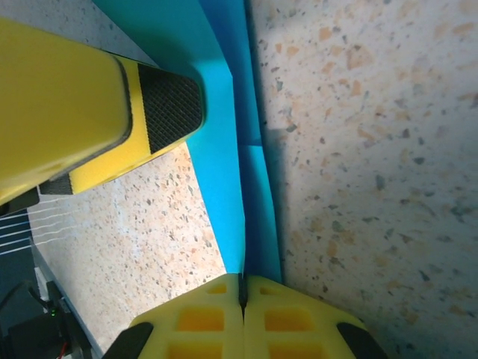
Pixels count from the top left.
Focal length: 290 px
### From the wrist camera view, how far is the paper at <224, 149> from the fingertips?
approx. 2 inches

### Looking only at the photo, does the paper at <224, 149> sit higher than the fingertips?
yes

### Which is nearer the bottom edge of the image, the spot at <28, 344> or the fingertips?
the spot at <28, 344>

